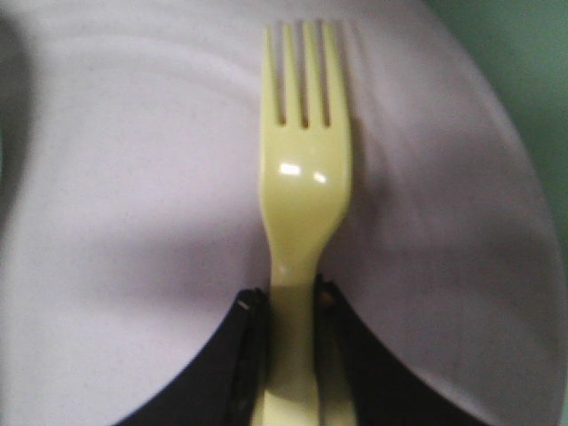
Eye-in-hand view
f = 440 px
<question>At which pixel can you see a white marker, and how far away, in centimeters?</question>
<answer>white marker not found</answer>
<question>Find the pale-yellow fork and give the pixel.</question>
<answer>(303, 186)</answer>
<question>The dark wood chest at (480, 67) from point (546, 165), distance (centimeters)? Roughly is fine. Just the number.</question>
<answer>can't see any dark wood chest</answer>
